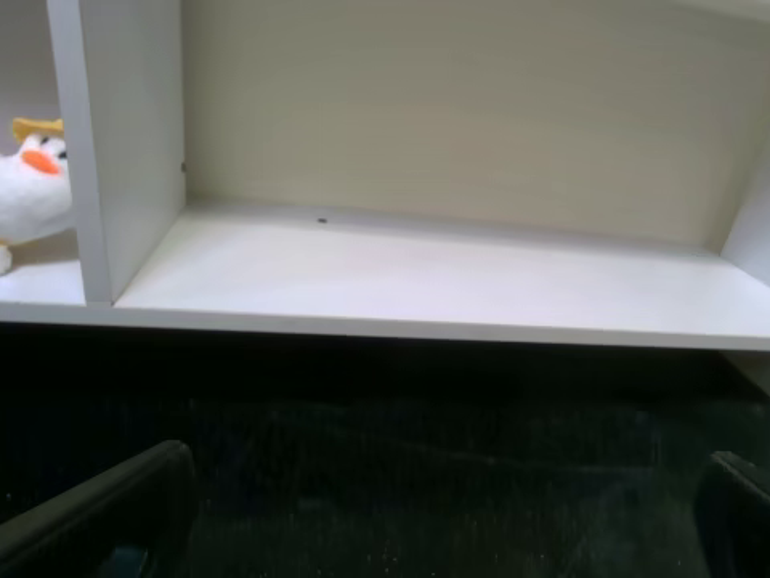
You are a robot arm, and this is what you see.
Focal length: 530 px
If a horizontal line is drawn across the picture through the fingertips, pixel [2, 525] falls below it.
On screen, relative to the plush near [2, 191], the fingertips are lower.
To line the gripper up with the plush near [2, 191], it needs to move 0.25 meters left.
